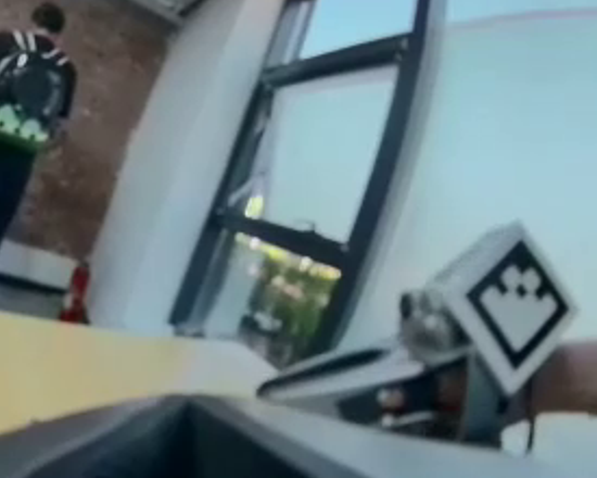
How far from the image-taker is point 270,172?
157.8cm

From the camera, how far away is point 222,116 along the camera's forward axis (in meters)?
1.630

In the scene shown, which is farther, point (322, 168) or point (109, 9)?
point (109, 9)

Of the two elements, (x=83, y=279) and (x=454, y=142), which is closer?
(x=454, y=142)

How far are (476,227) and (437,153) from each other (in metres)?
0.276

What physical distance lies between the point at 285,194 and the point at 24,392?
1.290 meters

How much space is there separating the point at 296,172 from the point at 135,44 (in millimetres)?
1828

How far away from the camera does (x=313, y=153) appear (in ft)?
4.704

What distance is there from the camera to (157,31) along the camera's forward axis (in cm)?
218.8

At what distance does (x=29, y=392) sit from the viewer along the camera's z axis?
0.287 meters

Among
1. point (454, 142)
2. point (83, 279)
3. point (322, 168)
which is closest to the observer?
point (454, 142)

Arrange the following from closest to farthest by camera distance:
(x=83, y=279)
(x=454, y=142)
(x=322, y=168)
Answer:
(x=454, y=142)
(x=322, y=168)
(x=83, y=279)

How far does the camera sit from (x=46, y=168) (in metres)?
1.832

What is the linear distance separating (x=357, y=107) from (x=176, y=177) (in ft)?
2.929

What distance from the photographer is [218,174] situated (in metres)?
1.682

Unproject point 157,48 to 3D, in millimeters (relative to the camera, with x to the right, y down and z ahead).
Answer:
(-1041, -1555, 2224)

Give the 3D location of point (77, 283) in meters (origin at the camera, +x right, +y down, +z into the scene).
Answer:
(-1.373, 0.301, 1.735)

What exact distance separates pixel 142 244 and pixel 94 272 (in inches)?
30.37

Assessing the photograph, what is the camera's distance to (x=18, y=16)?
56.05 inches

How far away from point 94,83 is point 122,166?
2.234 feet

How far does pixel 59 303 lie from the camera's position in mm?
1959

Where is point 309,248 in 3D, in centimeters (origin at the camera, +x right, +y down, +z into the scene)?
(4.2, 3.7, 128.7)

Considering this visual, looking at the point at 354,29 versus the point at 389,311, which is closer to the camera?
the point at 389,311
